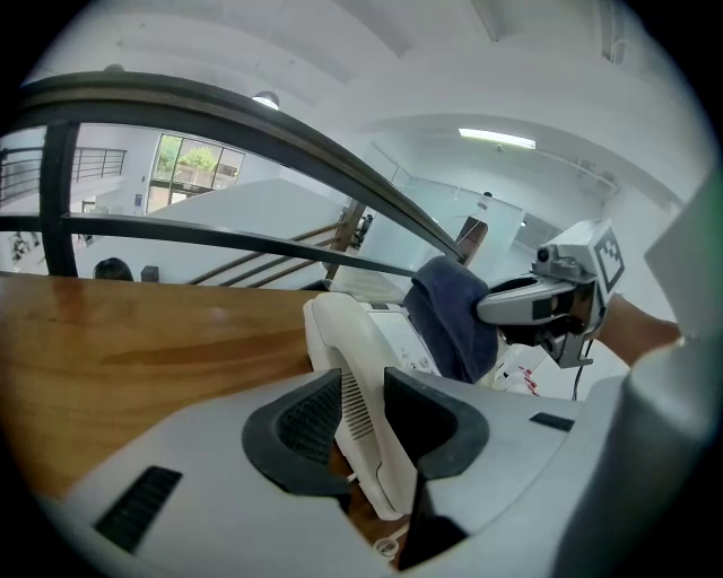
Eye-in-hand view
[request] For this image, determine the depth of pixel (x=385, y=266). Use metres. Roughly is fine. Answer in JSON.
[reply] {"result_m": 0.56}
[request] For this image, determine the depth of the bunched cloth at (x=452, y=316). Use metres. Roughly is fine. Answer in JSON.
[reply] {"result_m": 0.16}
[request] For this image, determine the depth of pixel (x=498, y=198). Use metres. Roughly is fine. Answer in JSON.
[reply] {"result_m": 2.82}
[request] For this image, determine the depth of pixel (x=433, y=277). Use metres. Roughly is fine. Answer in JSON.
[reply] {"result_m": 0.17}
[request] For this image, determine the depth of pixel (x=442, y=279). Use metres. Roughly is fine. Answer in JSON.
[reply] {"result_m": 0.16}
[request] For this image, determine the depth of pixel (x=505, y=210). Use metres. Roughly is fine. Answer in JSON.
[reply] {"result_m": 2.82}
